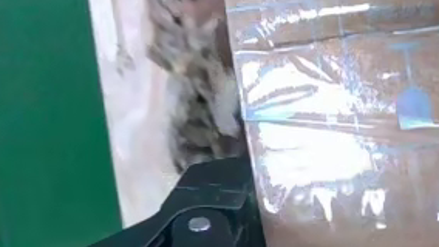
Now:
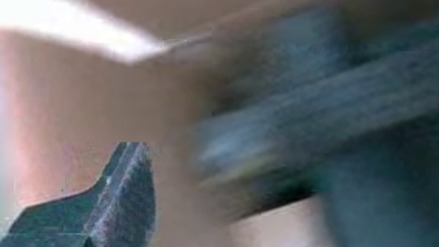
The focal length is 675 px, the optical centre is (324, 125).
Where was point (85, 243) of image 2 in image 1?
on the gripper
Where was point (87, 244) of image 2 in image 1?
on the gripper
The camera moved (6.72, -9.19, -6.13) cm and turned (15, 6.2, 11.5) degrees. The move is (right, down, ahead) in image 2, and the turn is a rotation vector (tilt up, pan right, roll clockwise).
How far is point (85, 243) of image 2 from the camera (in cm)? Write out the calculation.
In image 1: it moves with the camera, so can't triangulate
Depth ≈ 11.5 cm
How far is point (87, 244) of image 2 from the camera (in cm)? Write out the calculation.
In image 1: it moves with the camera, so can't triangulate
Depth ≈ 11.6 cm
